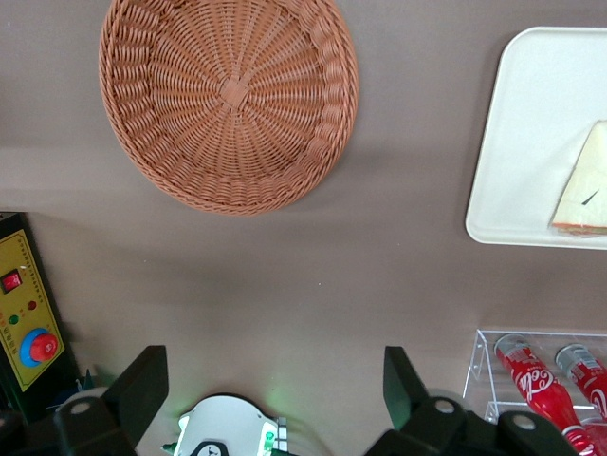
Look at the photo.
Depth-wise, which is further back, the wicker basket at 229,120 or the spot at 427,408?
Looks like the wicker basket at 229,120.
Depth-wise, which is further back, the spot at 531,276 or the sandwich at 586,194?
Looks like the spot at 531,276.
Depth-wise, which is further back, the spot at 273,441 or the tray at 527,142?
Looks like the spot at 273,441.
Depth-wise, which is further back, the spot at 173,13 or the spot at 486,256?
Looks like the spot at 486,256.
